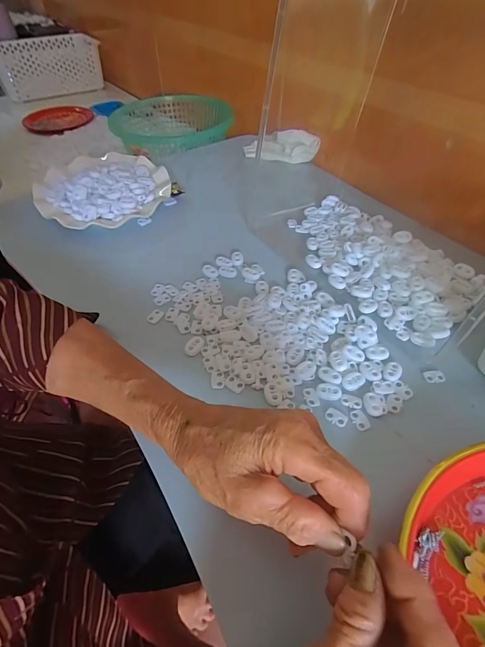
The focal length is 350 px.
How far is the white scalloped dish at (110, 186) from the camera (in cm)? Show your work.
Edges: (33, 201), (171, 183)
Real size ≈ 19.9 cm
Size in the image = √((171 − 33)² + (201 − 183)²) = 139 px
Depth = focal length × real size / size in the image = 350 × 19.9 / 139 = 50.1 cm
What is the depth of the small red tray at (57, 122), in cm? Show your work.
Edges: (22, 124), (94, 116)
Real size ≈ 19.0 cm
Size in the image = √((94 − 22)² + (124 − 116)²) = 72 px
Depth = focal length × real size / size in the image = 350 × 19.0 / 72 = 92.4 cm
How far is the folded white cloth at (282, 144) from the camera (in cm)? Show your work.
Edges: (244, 146), (320, 146)
Real size ≈ 12.9 cm
Size in the image = 320 − 244 = 76 px
Depth = focal length × real size / size in the image = 350 × 12.9 / 76 = 59.4 cm
